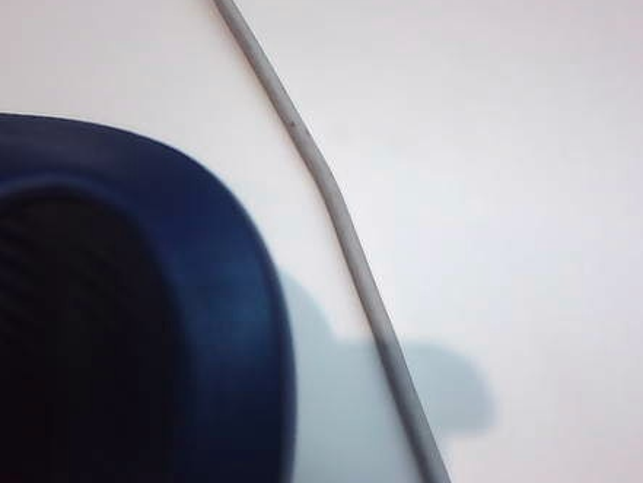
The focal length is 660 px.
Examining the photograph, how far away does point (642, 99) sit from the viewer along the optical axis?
0.819 ft

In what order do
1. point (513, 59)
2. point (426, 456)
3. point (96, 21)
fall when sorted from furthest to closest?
point (96, 21) > point (513, 59) > point (426, 456)

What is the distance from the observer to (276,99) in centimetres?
27.4

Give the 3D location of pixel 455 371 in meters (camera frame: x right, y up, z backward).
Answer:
(0.044, -0.043, -0.219)

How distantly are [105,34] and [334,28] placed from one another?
10.8 centimetres

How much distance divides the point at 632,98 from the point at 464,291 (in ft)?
0.316

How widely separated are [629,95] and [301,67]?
0.413 feet

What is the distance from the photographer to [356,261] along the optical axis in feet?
0.782

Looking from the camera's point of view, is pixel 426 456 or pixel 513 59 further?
pixel 513 59

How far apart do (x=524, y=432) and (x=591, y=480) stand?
0.88 inches

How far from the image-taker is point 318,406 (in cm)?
22.1

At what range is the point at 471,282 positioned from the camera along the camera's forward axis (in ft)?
0.758

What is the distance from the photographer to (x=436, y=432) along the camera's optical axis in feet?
0.695

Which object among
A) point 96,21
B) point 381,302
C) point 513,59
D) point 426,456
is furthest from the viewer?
point 96,21

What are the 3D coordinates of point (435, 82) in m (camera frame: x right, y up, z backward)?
(0.045, 0.063, -0.267)

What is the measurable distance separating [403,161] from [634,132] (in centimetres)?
8.1

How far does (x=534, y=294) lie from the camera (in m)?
0.226

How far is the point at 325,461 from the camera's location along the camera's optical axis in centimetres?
21.3

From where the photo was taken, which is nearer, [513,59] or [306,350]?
[306,350]

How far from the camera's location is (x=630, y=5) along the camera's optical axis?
267 millimetres

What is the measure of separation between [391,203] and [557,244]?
5.9cm

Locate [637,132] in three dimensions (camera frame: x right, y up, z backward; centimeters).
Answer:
(11.2, 3.9, -24.5)
